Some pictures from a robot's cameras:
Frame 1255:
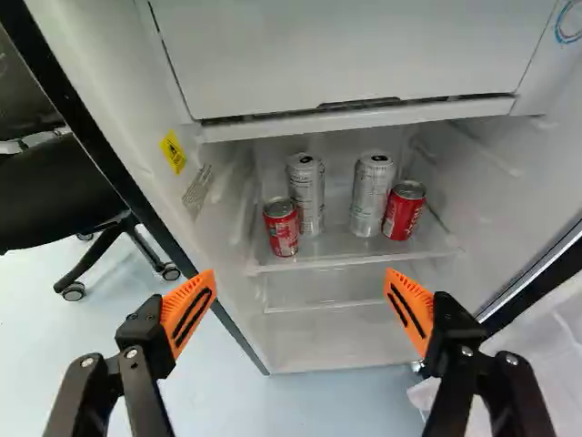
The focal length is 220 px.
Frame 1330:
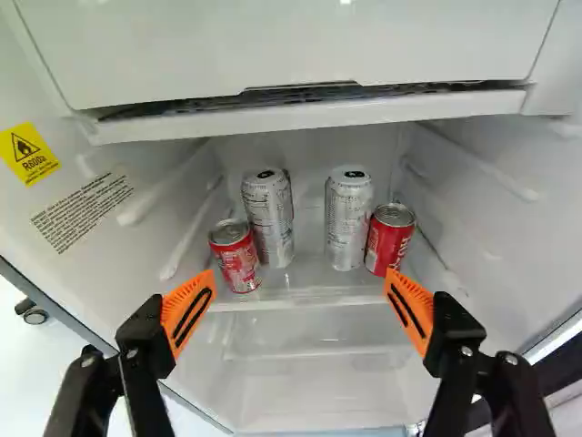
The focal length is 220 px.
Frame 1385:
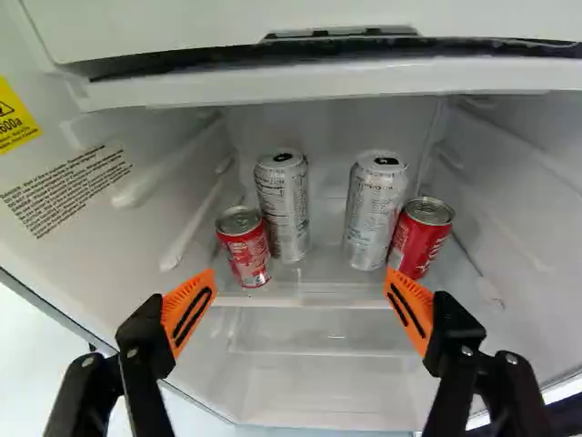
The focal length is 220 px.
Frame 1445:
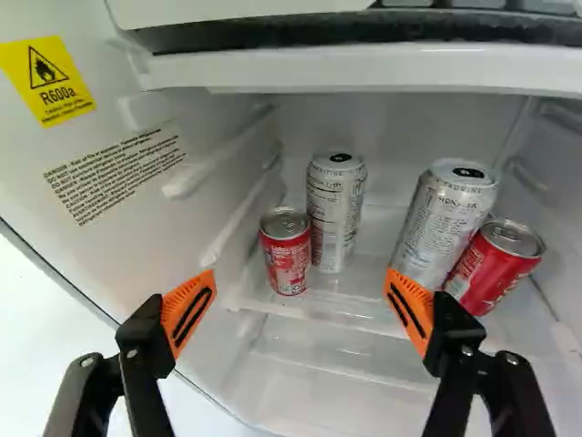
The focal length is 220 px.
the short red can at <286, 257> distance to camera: 23.3 centimetres
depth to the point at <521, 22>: 8.7 centimetres
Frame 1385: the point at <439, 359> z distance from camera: 11.1 centimetres
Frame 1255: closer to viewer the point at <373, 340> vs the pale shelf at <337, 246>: The pale shelf at <337, 246>
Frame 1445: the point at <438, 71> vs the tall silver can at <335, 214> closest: The point at <438, 71>
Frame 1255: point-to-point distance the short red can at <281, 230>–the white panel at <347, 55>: 24.4 centimetres
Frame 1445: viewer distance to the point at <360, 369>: 37.3 centimetres
